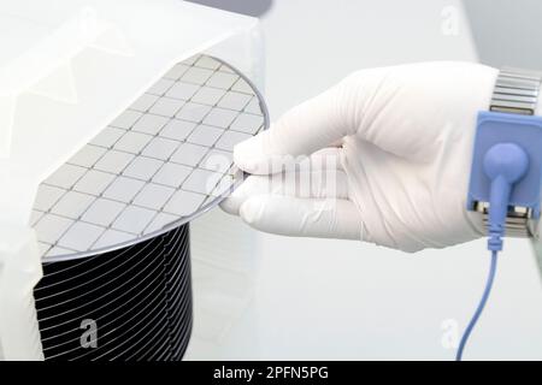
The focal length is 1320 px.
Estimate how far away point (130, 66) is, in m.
0.740
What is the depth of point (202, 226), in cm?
83.2
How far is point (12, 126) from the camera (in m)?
0.680
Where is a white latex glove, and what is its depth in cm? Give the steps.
Pixel: (373, 158)
Edge pixels: (224, 208), (487, 107)
Size in pixels = sqrt((487 - 224)**2 + (208 - 107)**2) = 282 px
Physical size ~ 15.5 cm
Depth = focal length * physical size / size in pixels = 1320 * 15.5 / 282 = 72.6 cm
